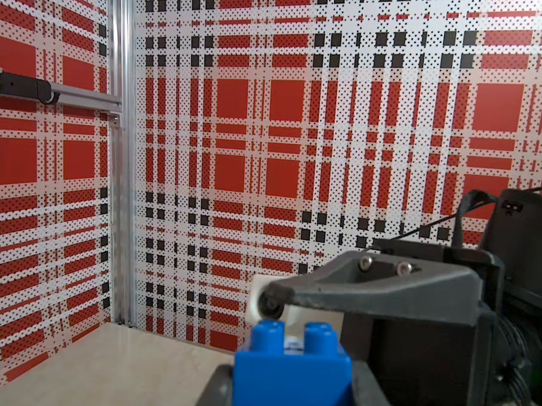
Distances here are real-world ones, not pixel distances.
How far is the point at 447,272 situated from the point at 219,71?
0.62 metres

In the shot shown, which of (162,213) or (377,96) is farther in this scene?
(162,213)

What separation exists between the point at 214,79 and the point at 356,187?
351 mm

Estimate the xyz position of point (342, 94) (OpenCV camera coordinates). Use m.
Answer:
(0.133, -0.187, 0.577)

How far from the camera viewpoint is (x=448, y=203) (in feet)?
1.78

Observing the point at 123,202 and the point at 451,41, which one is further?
the point at 123,202

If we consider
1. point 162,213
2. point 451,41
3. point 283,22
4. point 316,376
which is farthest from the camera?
point 162,213

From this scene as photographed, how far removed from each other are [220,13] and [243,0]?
0.05 meters

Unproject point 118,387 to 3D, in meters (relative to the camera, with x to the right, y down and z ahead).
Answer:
(-0.248, 0.285, 0.543)

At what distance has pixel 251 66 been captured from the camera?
627mm

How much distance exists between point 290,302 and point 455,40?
57.7cm

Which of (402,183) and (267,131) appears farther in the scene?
(267,131)

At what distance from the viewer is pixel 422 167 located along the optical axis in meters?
0.55

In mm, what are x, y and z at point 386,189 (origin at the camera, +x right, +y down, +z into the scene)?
(213, -24, 574)

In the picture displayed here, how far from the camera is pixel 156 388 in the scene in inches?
21.32

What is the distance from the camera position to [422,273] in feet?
0.40

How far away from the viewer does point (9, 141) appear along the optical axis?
20.99 inches

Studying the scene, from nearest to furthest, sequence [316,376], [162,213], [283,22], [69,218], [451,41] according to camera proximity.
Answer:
[316,376] → [451,41] → [283,22] → [69,218] → [162,213]

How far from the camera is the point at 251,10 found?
614 millimetres

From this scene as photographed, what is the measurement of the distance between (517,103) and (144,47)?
71.7 cm

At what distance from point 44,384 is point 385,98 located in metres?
0.73

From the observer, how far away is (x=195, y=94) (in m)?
0.67

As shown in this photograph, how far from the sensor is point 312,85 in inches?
23.34
